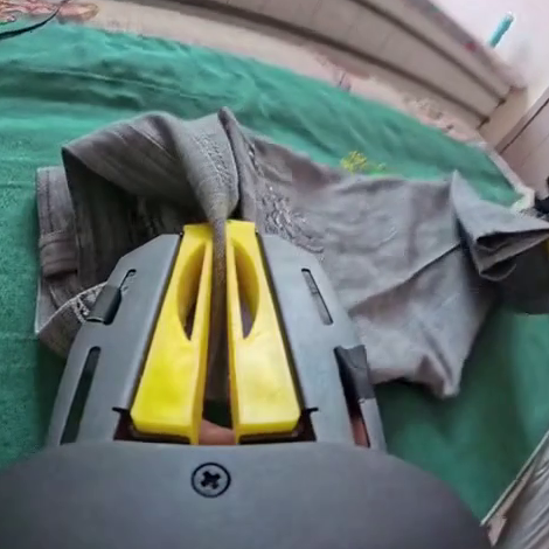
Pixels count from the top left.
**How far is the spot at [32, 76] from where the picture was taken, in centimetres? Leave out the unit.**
32.6

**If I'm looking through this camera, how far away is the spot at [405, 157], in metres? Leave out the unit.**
0.724

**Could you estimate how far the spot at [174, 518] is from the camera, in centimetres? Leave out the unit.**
4.5

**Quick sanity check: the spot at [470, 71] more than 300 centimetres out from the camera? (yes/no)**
no

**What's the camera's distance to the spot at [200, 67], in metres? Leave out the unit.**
0.495

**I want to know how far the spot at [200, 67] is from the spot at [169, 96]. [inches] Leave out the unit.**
4.3

